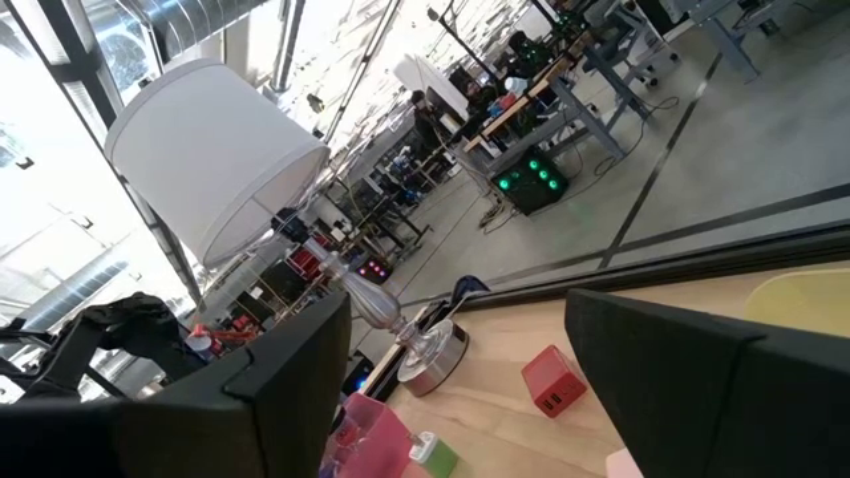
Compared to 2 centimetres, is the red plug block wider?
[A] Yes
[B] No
[A] Yes
